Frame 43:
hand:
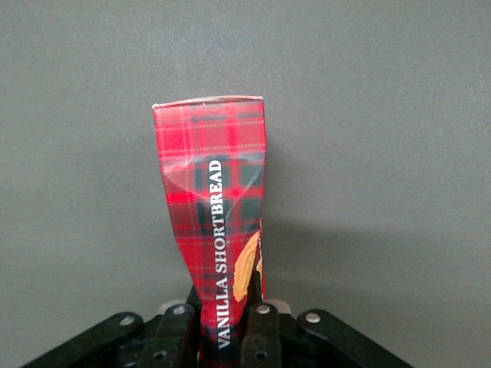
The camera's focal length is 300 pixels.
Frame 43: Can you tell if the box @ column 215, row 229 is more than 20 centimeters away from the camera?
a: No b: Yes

a

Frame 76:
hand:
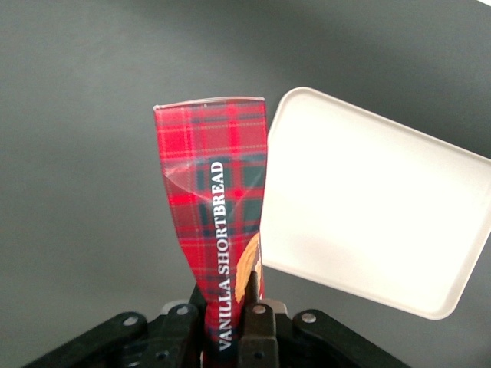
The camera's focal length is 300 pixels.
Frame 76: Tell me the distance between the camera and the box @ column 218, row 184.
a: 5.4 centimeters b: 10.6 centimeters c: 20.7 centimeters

b

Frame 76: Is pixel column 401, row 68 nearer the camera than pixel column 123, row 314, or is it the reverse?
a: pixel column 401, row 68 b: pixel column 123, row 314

b

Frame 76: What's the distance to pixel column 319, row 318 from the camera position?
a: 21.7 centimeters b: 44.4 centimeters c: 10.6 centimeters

c

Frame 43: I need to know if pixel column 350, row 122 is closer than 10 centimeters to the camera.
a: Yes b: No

b

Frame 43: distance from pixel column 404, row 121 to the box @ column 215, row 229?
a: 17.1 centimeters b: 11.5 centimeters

a

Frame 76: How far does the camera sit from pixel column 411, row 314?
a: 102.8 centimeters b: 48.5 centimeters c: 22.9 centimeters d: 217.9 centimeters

b

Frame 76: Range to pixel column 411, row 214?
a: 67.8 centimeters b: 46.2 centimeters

b

